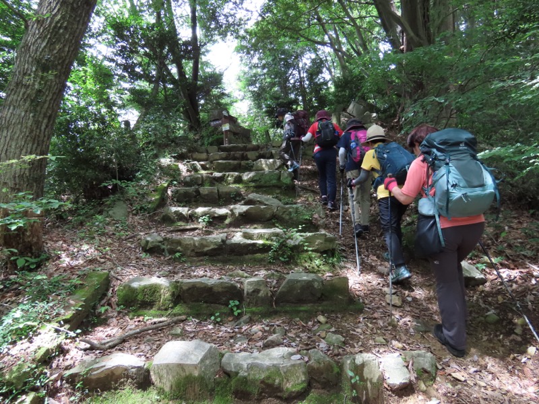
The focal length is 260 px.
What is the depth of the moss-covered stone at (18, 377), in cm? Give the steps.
Opposite edges: (3, 385), (35, 366)
Actual size ≈ 26.8 cm
Size in the image = √((35 − 3)² + (385 − 366)²) = 37 px
Depth = focal length × actual size / size in the image = 260 × 26.8 / 37 = 188.3 cm
